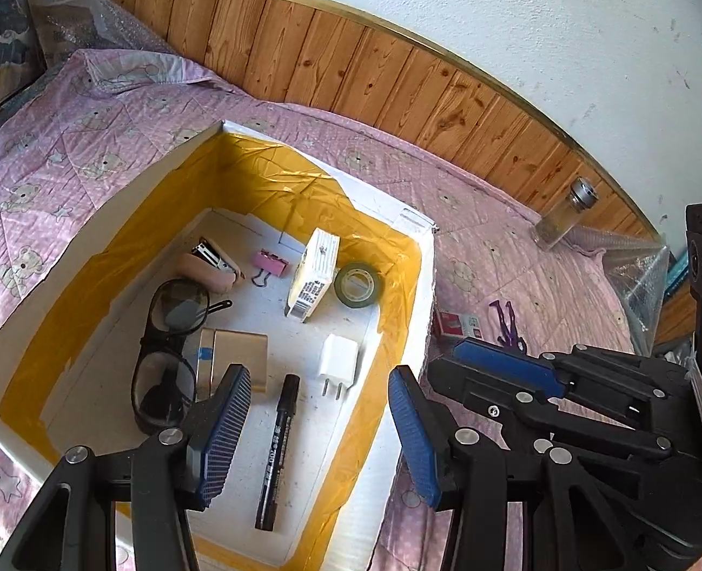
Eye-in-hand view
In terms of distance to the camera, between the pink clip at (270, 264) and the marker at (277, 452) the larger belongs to the pink clip.
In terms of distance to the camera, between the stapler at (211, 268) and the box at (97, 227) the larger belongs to the stapler.
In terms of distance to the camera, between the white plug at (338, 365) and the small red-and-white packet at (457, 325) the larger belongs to the small red-and-white packet.
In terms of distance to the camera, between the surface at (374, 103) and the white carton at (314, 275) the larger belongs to the surface at (374, 103).
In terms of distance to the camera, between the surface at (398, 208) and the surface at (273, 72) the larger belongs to the surface at (273, 72).
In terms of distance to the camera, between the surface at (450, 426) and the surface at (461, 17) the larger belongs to the surface at (461, 17).
